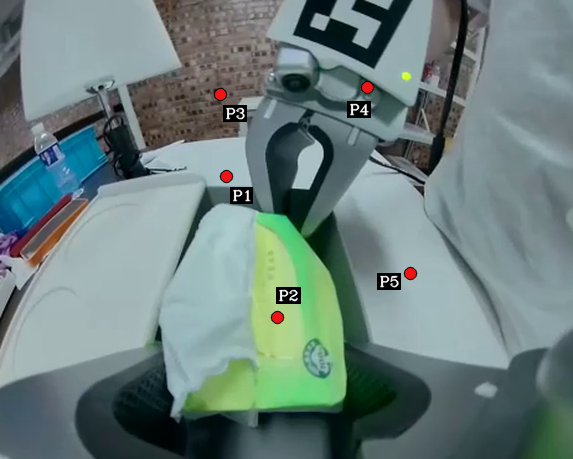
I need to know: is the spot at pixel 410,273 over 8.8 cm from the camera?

yep

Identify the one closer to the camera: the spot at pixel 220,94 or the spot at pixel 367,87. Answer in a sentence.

Of the spot at pixel 220,94 and the spot at pixel 367,87, the lower depth value goes to the spot at pixel 367,87.

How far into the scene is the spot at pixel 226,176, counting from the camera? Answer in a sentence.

The z-distance from the camera to the spot at pixel 226,176 is 34.6 cm.

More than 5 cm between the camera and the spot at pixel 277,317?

yep

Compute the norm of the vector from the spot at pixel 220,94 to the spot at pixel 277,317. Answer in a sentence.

The 3D distance between the spot at pixel 220,94 and the spot at pixel 277,317 comes to 216.6 cm.

